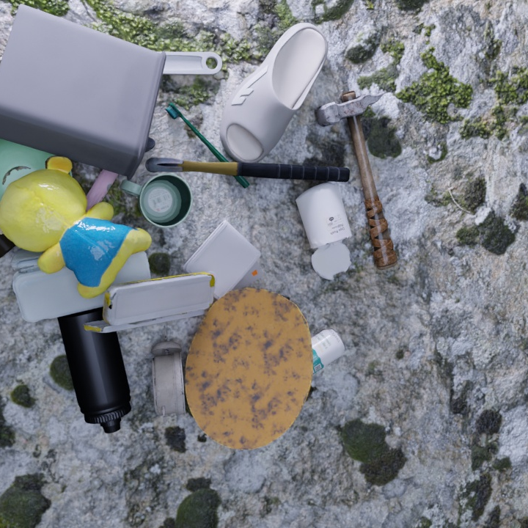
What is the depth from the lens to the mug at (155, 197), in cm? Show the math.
Edge pixels: (121, 190), (190, 190)
Physical size across the line of sight ≈ 11.0 cm
Size in the image = 190 - 121 = 69 px
Focal length ≈ 670 px
Depth = focal length * physical size / size in the image = 670 * 11.0 / 69 = 106.8 cm
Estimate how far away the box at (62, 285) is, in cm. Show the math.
Edge pixels: (14, 275), (150, 277)
Physical size across the line of sight ≈ 21.8 cm
Size in the image = sqrt((150 - 14)^2 + (277 - 275)^2) = 136 px
Depth = focal length * physical size / size in the image = 670 * 21.8 / 136 = 107.4 cm
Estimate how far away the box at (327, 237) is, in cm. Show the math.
Edge pixels: (315, 185), (338, 273)
Physical size across the line of sight ≈ 15.7 cm
Size in the image = sqrt((338 - 315)^2 + (273 - 185)^2) = 91 px
Depth = focal length * physical size / size in the image = 670 * 15.7 / 91 = 115.6 cm
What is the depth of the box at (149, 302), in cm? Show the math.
Edge pixels: (85, 323), (213, 299)
Physical size across the line of sight ≈ 20.4 cm
Size in the image = sqrt((213 - 85)^2 + (323 - 299)^2) = 130 px
Depth = focal length * physical size / size in the image = 670 * 20.4 / 130 = 105.1 cm
